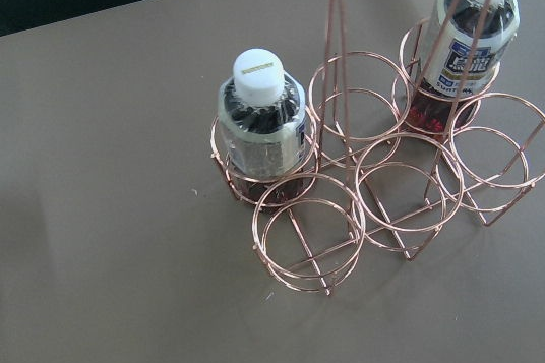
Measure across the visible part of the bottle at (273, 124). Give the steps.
Real size ≈ 5.8 cm
Edge pixels: (219, 126), (304, 123)
Apparent size = √((304 − 219)² + (126 − 123)²) = 85 px
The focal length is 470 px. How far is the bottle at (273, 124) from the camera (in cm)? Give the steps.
Depth = focal length × real size ÷ apparent size = 470 × 5.8 ÷ 85 = 32.1 cm
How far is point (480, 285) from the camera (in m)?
0.47
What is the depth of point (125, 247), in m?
0.47
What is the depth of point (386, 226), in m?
0.46
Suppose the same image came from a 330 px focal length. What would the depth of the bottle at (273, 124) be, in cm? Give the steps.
Depth = focal length × real size ÷ apparent size = 330 × 5.8 ÷ 85 = 22.5 cm
